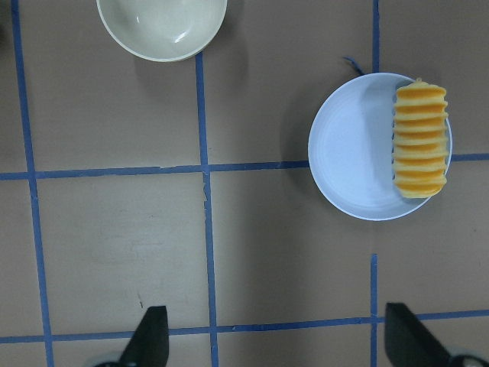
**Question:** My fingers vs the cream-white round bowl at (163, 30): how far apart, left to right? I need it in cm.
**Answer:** left 12.5 centimeters

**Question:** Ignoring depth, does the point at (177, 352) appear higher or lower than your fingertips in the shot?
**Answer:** lower

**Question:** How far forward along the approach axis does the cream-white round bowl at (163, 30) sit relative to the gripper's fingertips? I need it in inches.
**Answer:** 13.3 inches

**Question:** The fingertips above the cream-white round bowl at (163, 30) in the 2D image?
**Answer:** no

